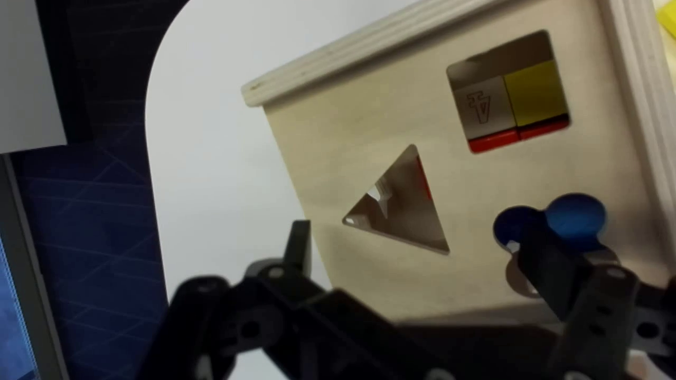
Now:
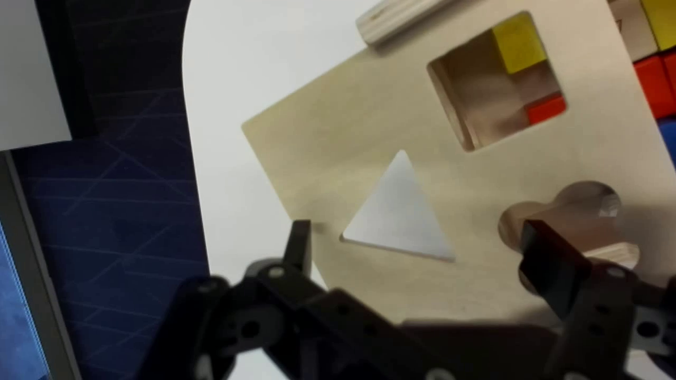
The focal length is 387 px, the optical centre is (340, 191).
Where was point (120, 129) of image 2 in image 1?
[114, 136]
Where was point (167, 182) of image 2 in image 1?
hidden
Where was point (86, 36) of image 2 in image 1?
[85, 46]
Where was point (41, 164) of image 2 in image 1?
[37, 165]
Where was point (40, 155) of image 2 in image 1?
[37, 156]
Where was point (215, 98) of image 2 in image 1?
[170, 148]
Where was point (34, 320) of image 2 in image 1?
[23, 316]
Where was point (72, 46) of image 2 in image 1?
[71, 54]
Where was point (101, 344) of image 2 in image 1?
[88, 342]
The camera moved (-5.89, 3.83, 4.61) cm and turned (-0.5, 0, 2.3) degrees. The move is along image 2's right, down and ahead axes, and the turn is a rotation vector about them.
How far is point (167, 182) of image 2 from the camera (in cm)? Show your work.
Match in image 1: hidden, so can't triangulate
Depth ~ 138.8 cm
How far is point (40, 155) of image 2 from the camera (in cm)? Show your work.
Match in image 1: (37, 156)
Lens distortion: small
Without the rotation = (37, 156) rotated by (0.5, 0, -2.3) degrees = (36, 165)
Parallax in y = 165 - 155 = 10 px
Pixels from centre = 165 - 191 = -26 px
Depth = (focal length * move down - pixels from centre * move ahead) / parallax = (387 * 3.83 - (-26) * 4.61) / 10 = (1482.21 - (-119.86)) / 10 = 1602.07 / 10 = 160.2 cm
